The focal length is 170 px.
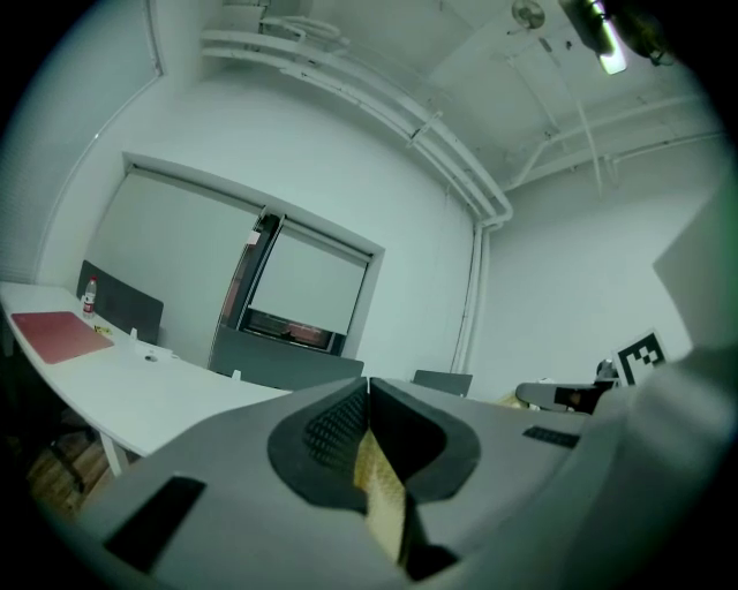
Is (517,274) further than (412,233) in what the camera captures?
Yes

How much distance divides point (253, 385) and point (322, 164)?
55.10 inches

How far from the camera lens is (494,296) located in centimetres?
161.7

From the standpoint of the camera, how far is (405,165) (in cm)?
136.4

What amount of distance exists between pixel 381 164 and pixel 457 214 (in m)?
0.967

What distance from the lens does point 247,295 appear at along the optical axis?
94.7 centimetres

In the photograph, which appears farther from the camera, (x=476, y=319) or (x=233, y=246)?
(x=476, y=319)

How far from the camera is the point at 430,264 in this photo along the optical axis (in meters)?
1.399

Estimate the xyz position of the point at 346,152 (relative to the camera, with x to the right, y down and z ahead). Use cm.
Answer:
(-15.9, -106.4, 110.3)

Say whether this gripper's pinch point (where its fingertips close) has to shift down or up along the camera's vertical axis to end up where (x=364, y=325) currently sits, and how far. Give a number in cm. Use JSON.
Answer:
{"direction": "down", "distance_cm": 15.3}

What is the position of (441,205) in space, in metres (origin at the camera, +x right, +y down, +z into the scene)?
(0.722, -0.862, 1.536)

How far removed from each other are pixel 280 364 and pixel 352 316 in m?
0.603

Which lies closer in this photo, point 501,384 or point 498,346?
point 501,384

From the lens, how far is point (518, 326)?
1326mm

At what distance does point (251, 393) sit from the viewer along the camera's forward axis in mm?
639

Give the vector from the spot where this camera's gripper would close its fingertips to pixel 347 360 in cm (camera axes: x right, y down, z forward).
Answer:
(-12.0, 32.3, 82.4)

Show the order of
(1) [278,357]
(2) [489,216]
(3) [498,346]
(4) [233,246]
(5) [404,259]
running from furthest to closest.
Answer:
(2) [489,216] > (3) [498,346] > (5) [404,259] > (4) [233,246] > (1) [278,357]

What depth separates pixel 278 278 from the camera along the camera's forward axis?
1039 mm

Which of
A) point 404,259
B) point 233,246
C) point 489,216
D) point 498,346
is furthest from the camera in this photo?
point 489,216

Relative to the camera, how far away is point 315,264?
1152mm

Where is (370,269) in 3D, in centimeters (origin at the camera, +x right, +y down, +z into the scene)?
(2.3, -17.8, 127.7)

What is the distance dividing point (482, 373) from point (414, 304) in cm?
106.7

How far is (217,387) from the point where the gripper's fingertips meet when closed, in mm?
867

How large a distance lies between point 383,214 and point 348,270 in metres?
0.482

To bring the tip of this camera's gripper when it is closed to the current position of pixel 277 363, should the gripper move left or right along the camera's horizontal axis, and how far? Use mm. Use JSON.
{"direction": "left", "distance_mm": 460}

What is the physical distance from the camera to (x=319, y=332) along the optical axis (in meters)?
1.254

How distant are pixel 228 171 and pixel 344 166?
2.506ft
